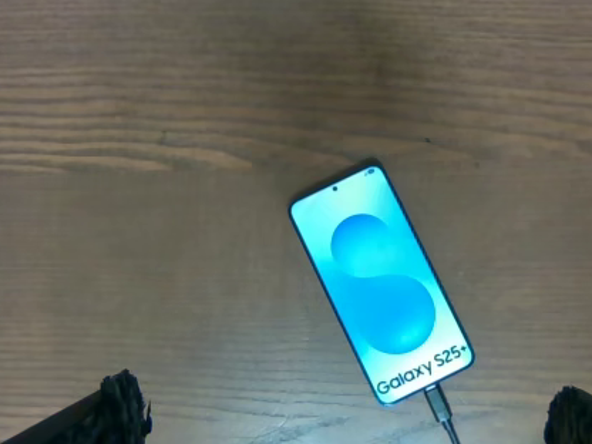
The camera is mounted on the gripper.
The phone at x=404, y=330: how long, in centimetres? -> 15.8
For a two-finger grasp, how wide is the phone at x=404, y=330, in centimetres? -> 7.3
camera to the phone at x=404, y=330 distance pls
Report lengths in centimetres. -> 32.1
